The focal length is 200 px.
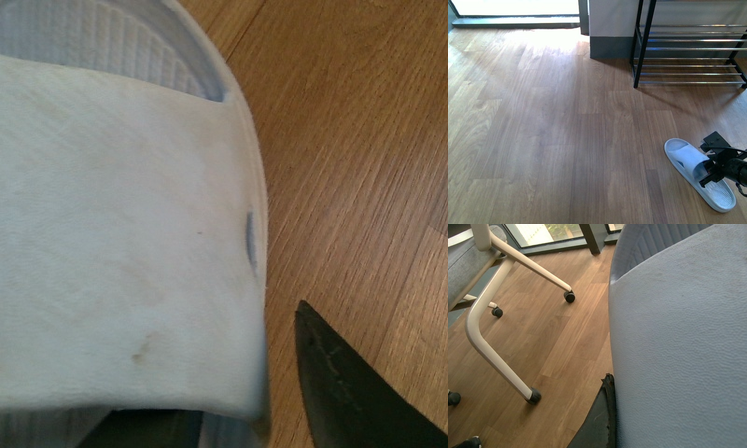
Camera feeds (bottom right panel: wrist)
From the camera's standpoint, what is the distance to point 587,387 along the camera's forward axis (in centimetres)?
70.4

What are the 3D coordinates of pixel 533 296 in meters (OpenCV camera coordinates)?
(-0.390, -0.243, 1.216)

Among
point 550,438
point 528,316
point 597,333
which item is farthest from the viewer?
point 528,316

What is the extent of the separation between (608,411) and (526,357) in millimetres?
909

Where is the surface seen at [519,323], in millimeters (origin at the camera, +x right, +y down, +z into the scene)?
(-439, -69, 1108)

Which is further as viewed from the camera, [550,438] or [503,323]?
[503,323]

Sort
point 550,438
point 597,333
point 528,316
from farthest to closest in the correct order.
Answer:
point 528,316
point 597,333
point 550,438

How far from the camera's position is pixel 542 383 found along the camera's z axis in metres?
0.788

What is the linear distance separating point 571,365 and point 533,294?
0.651 metres

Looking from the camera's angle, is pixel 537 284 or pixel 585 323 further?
pixel 537 284

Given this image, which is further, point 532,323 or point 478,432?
point 532,323

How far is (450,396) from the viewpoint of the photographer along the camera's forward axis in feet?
2.961

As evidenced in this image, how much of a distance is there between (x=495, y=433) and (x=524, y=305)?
71.7 centimetres

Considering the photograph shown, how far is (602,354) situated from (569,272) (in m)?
0.669

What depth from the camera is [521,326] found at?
1.076m

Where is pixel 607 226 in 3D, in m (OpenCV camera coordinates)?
(0.059, -0.634, 1.149)

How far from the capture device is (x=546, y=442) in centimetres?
64.7

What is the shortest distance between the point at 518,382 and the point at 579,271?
762 millimetres

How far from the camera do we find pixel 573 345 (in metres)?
0.849

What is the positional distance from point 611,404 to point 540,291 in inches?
48.75

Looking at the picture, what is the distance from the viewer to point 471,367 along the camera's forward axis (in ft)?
3.461

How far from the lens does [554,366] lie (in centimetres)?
81.9

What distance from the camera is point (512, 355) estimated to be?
3.137ft
